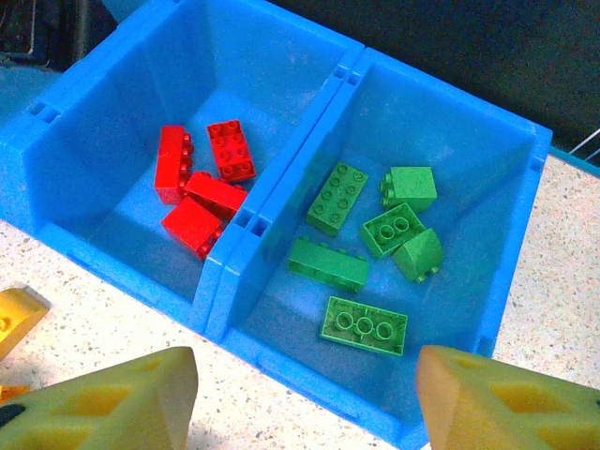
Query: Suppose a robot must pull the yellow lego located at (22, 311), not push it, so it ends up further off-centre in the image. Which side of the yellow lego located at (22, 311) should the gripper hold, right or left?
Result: left
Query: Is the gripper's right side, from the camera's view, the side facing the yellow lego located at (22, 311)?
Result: no
